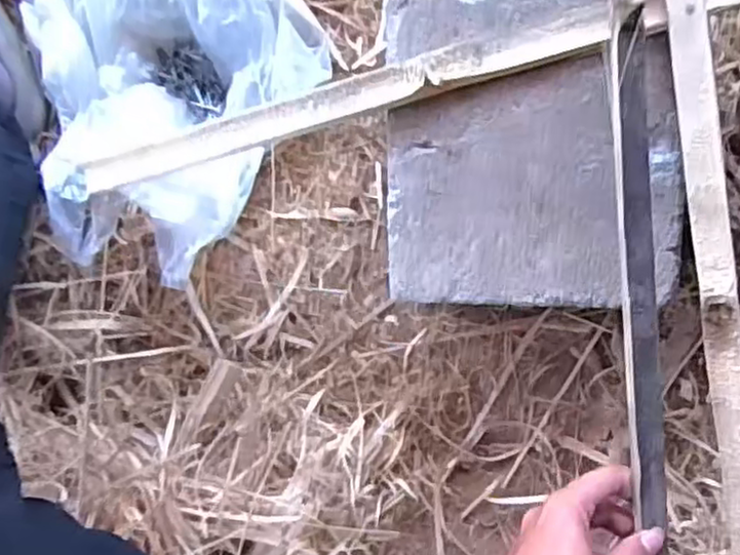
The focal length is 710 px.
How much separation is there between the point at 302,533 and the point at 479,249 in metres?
0.24

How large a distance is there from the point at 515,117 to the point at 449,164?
0.05 m

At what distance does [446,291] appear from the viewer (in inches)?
19.38

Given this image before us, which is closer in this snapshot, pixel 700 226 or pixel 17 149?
pixel 700 226

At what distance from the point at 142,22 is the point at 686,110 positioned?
17.15 inches

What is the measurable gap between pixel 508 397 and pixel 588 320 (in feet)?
0.29

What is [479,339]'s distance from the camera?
0.56m

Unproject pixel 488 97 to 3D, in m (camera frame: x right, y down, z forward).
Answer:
(0.081, -0.116, 0.468)

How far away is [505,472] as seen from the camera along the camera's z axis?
549 millimetres

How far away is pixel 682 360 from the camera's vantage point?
0.50 m

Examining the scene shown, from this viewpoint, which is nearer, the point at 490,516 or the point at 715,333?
the point at 715,333

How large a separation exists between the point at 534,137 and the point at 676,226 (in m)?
0.11

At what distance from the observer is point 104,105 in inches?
24.18

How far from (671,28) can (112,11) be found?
1.410ft

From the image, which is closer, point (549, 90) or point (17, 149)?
point (549, 90)

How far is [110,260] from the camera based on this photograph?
2.054 feet

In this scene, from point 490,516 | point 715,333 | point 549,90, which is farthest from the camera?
point 490,516

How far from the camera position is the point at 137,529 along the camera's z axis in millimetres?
534

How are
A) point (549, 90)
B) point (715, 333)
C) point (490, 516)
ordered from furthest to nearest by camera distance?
1. point (490, 516)
2. point (549, 90)
3. point (715, 333)

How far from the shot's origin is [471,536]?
55.2 centimetres

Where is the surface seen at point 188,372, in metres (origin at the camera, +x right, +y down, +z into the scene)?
(-0.145, 0.083, 0.622)

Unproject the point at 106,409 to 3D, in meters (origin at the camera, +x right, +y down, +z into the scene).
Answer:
(-0.205, 0.110, 0.607)

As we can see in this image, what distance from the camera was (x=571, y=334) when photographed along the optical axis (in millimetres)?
537
